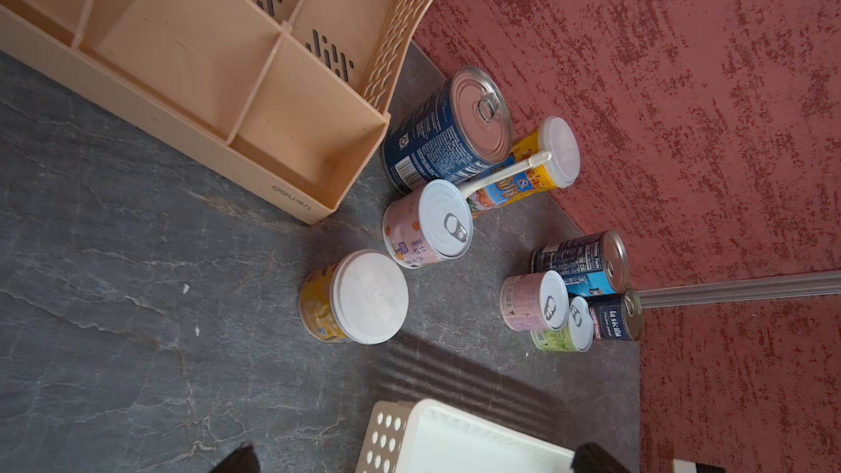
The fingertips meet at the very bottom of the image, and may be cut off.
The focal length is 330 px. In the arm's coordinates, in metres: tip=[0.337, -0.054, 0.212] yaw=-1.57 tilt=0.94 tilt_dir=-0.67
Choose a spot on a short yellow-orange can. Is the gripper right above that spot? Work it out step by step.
Short yellow-orange can: at (354, 296)
Spot straight below the gripper: (242, 394)
Error right in the picture ≈ 0.049 m
Error up in the picture ≈ 0.065 m
Picture right, in the arm's axes = (cos(yaw), sin(yaw)) = (cos(-1.57), sin(-1.57)) = (0.001, -1.000)
Picture up, in the arm's axes = (-sin(yaw), cos(yaw)) = (1.000, 0.001)
Move = error right × picture right + error up × picture up = 0.049 × (0.001, -1.000) + 0.065 × (1.000, 0.001) = (0.065, -0.049) m
Goal = tip + move = (0.337, -0.054) + (0.065, -0.049) = (0.402, -0.103) m
Length of the move = √(0.065² + (-0.049)²) = 0.081 m
Lined up (within 0.02 m)? 0.081 ≥ 0.02, so no
